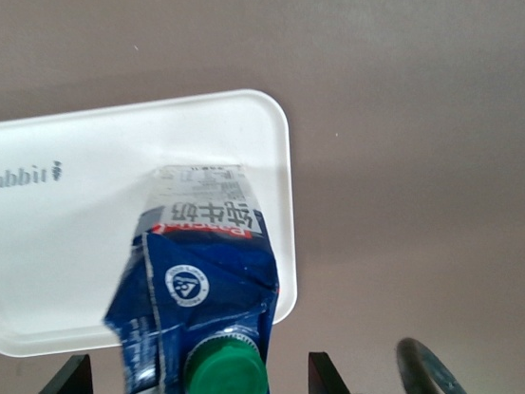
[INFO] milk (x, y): (x=199, y=328)
